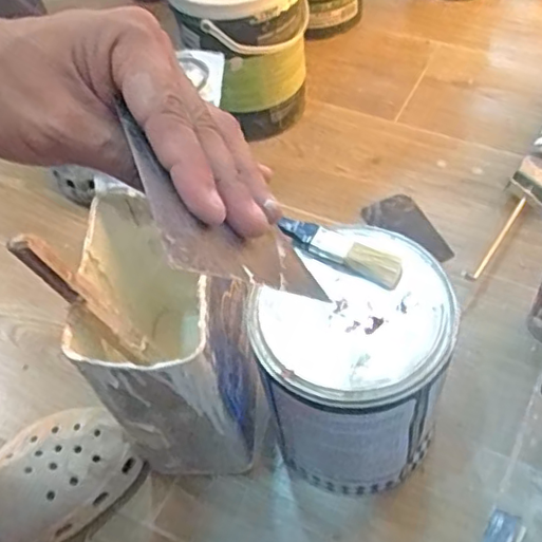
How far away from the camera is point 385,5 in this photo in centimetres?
106.3

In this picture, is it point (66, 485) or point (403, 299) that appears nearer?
point (403, 299)

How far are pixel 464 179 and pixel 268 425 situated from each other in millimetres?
424

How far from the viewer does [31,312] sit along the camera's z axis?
2.532ft

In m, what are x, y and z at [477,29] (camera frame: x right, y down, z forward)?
(0.338, -0.397, 1.004)

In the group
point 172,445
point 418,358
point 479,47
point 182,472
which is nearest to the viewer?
point 418,358

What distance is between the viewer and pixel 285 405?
0.479 m

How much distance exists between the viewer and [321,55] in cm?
101.1

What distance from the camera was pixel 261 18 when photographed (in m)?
0.745

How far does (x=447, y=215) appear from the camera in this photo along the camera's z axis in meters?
0.794

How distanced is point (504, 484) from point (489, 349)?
0.141m

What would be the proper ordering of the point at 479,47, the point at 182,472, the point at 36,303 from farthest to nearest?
the point at 479,47 > the point at 36,303 > the point at 182,472

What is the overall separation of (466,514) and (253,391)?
228mm

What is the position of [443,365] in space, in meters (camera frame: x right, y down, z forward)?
(0.126, 0.069, 0.458)

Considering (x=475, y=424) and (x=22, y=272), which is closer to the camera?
(x=475, y=424)

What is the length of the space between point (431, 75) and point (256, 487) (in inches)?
26.30

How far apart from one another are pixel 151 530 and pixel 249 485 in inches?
3.92

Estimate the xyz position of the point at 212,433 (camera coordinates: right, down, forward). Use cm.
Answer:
(-4.8, 13.5, 53.3)

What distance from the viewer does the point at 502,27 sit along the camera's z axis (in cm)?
100.0

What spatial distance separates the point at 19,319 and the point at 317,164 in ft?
1.427

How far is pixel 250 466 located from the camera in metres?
0.625

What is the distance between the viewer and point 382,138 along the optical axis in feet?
2.904
